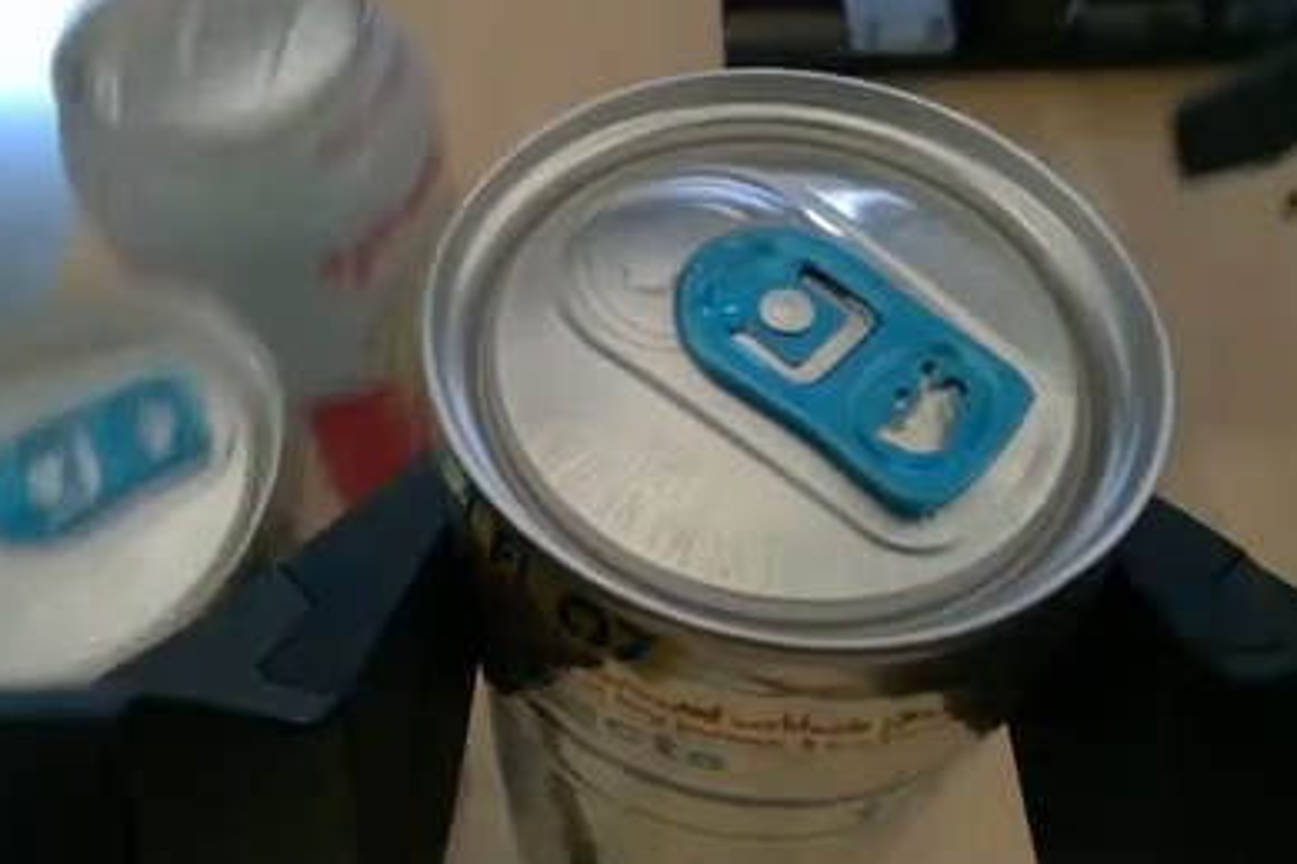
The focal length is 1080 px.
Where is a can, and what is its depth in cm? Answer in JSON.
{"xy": [795, 348], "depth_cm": 8.0}
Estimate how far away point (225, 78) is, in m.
0.166
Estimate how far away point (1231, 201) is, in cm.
47.4
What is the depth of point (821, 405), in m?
0.076
